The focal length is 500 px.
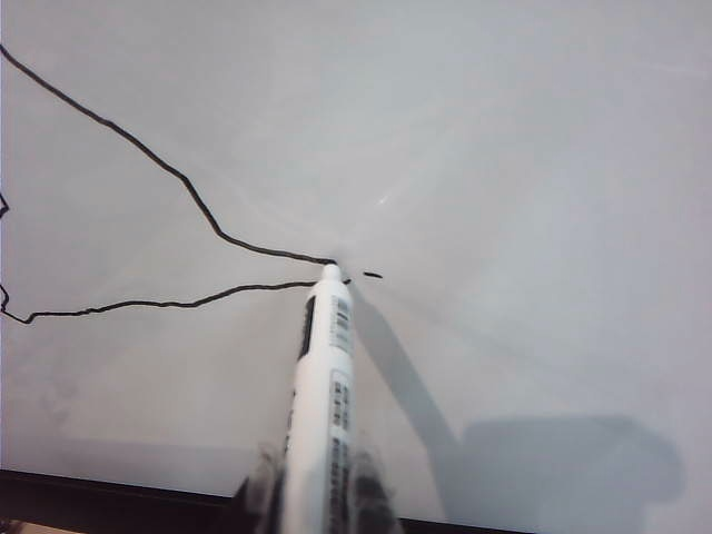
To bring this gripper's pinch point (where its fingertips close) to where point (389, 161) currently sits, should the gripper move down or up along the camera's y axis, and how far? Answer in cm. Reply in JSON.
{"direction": "up", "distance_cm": 6.9}

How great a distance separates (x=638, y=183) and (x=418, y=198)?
62 mm

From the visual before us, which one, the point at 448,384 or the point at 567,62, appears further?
the point at 448,384

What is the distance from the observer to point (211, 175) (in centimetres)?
18.0

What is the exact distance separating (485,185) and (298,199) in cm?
6.3

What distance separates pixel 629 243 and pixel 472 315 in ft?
0.186

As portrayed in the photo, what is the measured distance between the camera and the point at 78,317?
26.4 cm

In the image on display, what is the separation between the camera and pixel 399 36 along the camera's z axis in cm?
13.5

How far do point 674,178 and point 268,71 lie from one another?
0.118m

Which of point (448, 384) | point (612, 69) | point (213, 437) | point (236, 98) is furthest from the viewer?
point (213, 437)

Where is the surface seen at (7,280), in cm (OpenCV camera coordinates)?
(-18.6, 0.8, 26.5)

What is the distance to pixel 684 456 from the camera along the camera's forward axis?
196 millimetres

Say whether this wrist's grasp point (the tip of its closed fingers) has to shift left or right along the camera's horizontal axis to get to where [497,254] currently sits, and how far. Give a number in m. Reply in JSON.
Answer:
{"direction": "right", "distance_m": 0.053}

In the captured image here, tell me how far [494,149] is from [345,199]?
51 mm

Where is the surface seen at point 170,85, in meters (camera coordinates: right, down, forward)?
(-0.061, -0.058, 0.163)

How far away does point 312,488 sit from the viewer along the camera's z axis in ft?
0.282

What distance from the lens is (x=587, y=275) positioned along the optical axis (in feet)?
0.531

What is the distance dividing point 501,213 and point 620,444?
115 mm

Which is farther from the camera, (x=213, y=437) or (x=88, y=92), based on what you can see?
(x=213, y=437)

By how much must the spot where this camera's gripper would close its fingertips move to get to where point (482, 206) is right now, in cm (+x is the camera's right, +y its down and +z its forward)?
(4.6, -5.6, 6.2)

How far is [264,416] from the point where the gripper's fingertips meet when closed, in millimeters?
177

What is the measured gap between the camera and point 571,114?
0.135 m

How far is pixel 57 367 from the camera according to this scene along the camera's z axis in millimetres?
306

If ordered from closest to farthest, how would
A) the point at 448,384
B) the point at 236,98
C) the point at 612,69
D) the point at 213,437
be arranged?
the point at 612,69 < the point at 236,98 < the point at 448,384 < the point at 213,437

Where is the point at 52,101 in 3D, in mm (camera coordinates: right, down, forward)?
(-111, -59, 182)

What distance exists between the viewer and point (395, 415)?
0.758ft
